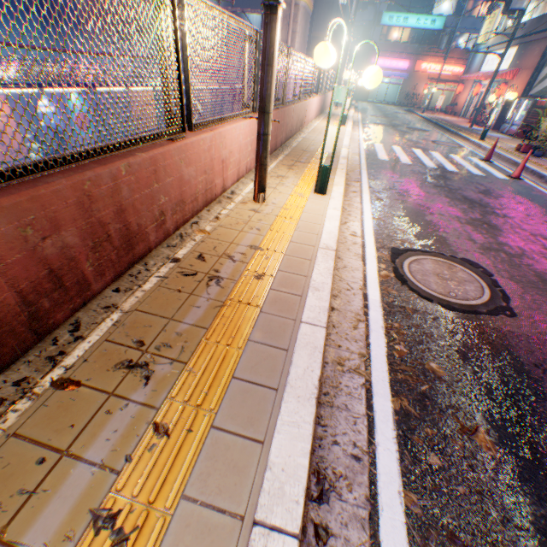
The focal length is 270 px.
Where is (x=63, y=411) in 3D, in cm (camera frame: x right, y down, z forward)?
(-124, 82, 162)

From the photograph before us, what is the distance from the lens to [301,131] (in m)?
10.8

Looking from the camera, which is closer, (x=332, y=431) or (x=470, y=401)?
(x=332, y=431)

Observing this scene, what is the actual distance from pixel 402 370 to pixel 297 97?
903 cm

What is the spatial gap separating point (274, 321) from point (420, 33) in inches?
1991

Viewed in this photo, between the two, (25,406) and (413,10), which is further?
(413,10)

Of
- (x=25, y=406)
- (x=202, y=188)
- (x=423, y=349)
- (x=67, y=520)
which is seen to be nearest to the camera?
(x=67, y=520)

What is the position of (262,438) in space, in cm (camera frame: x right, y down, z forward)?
(-6, 97, 161)

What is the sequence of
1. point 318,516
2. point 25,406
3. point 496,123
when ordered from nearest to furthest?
point 318,516
point 25,406
point 496,123

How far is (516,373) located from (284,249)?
253 centimetres

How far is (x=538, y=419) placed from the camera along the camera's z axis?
2.11 meters

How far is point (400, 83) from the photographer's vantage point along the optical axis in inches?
1636

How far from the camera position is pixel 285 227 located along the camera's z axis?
3.86 metres

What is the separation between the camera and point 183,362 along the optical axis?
6.42ft

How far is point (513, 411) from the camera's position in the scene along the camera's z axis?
2.14 metres

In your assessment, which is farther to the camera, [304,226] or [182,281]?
[304,226]

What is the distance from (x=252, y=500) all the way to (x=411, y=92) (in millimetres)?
50928

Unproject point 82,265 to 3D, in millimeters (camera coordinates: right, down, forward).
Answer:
(-1488, -63, 2131)

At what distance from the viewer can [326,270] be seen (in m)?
3.09

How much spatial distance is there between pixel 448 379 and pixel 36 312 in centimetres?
319

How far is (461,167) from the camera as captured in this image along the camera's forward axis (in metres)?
9.48

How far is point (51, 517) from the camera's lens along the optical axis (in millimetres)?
1246

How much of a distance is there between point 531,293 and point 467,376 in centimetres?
209
